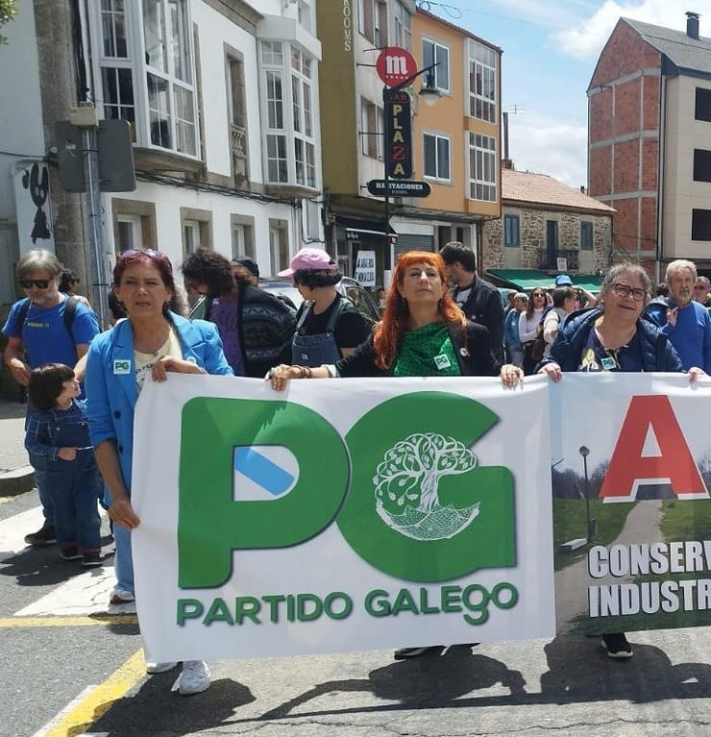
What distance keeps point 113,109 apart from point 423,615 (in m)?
12.0

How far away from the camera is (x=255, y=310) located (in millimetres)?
4996

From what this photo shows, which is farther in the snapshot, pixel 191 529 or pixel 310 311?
pixel 310 311

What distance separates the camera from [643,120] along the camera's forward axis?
39094 mm

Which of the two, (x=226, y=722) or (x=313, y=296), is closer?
(x=226, y=722)

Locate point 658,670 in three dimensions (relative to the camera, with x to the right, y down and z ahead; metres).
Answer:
(1.31, 1.30, 3.37)

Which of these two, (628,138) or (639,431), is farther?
(628,138)

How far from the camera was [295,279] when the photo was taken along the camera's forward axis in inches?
184

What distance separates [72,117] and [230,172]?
32.9 feet

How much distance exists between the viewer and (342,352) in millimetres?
4652

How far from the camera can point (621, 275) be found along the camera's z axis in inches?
139

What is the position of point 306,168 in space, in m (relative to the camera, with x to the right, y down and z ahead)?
(-1.22, -4.94, 19.28)

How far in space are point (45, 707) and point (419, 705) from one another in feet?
5.03

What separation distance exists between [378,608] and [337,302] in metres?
2.16

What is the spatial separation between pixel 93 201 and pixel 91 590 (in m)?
3.90

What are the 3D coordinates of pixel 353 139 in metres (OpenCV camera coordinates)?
(-0.07, -6.42, 21.91)

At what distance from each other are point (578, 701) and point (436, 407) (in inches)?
51.1

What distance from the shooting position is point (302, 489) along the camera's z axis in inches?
122

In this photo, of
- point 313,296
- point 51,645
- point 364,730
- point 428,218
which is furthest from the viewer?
point 428,218

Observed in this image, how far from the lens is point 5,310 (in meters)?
12.4

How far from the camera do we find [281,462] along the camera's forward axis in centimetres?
310

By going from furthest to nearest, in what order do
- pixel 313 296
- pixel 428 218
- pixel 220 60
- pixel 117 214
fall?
1. pixel 428 218
2. pixel 220 60
3. pixel 117 214
4. pixel 313 296

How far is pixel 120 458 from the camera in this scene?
331cm
